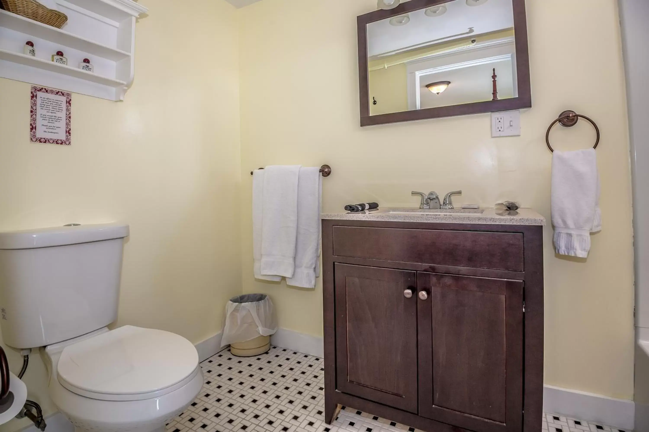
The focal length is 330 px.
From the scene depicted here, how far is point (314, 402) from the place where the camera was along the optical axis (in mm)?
1490

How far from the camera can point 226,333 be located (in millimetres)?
1873

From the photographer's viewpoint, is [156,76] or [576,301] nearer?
[576,301]

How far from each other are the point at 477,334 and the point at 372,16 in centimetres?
152

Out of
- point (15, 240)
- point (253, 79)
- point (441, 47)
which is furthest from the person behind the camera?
point (253, 79)

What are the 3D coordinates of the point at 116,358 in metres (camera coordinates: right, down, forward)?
(-0.65, 0.45, 1.04)

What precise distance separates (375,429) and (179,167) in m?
1.53

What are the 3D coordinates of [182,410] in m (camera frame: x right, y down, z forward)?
(-0.41, 0.56, 0.95)

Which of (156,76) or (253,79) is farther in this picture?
(253,79)

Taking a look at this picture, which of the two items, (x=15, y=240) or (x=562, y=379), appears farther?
(x=562, y=379)

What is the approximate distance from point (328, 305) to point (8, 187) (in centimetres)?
121

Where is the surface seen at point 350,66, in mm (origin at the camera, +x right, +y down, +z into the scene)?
(137, -791, 1747)

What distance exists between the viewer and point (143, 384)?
91 cm

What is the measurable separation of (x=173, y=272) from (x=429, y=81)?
158 cm

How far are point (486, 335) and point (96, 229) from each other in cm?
142

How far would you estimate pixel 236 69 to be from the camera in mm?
2092

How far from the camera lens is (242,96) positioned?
210 cm

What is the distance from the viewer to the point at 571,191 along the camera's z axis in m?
1.23

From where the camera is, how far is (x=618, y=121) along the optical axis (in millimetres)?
1262

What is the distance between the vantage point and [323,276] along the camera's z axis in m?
1.29

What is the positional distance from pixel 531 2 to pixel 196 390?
6.32 feet

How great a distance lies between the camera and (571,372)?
136 centimetres

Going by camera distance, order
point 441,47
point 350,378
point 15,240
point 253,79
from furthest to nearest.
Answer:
point 253,79
point 441,47
point 350,378
point 15,240
